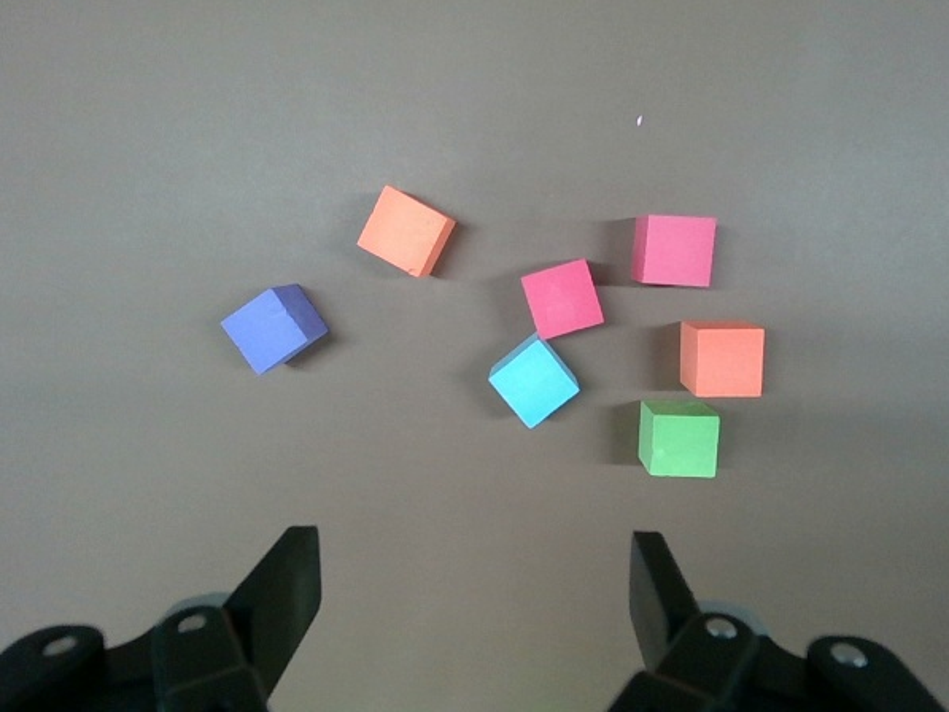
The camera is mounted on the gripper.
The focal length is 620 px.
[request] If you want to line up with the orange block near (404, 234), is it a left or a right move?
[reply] Left
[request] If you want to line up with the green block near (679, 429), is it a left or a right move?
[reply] Right
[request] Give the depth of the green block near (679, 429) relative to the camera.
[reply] ~0.566 m
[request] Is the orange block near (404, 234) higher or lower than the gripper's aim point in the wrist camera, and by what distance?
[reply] Up by 0.119 m
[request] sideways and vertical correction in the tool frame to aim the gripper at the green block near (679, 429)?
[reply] Right by 0.162 m / down by 0.058 m
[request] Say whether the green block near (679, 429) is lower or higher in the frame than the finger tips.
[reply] Higher
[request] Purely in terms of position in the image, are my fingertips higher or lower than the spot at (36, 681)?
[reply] Higher
